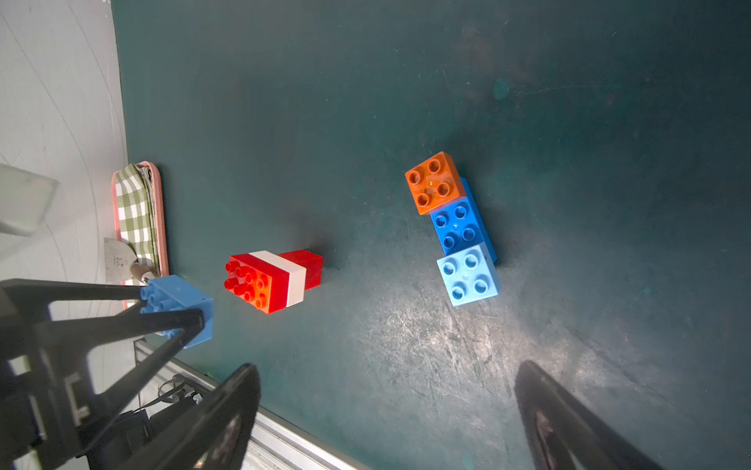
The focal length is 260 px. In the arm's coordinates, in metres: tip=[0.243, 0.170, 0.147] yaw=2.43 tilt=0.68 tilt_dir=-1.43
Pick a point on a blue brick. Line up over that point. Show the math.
Blue brick: pixel (468, 271)
Going straight down, the gripper lands at: (455, 307)
Error right in the picture ≈ 0.007 m
Error up in the picture ≈ 0.023 m
Picture right, in the arm's axes = (cos(yaw), sin(yaw)) = (cos(2.43), sin(2.43)) = (-0.757, 0.653)
Picture up, in the arm's axes = (-sin(yaw), cos(yaw)) = (-0.653, -0.757)
Move = error right × picture right + error up × picture up = 0.007 × (-0.757, 0.653) + 0.023 × (-0.653, -0.757) = (-0.020, -0.013) m
Target = tip + move = (0.243, 0.170) + (-0.020, -0.013) = (0.223, 0.157) m
Distance to move = √((-0.020)² + (-0.013)²) = 0.024 m
Lined up to begin with (within 0.02 m)? 0.024 ≥ 0.02, so no
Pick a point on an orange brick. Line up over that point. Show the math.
Orange brick: pixel (434, 181)
Going straight down, the gripper lands at: (455, 307)
Error right in the picture ≈ -0.016 m
Error up in the picture ≈ 0.080 m
Picture right, in the arm's axes = (cos(yaw), sin(yaw)) = (cos(2.43), sin(2.43)) = (-0.757, 0.653)
Picture up, in the arm's axes = (-sin(yaw), cos(yaw)) = (-0.653, -0.757)
Move = error right × picture right + error up × picture up = -0.016 × (-0.757, 0.653) + 0.080 × (-0.653, -0.757) = (-0.040, -0.071) m
Target = tip + move = (0.243, 0.170) + (-0.040, -0.071) = (0.203, 0.099) m
Distance to move = √((-0.040)² + (-0.071)²) = 0.081 m
Lined up to begin with (within 0.02 m)? 0.081 ≥ 0.02, so no
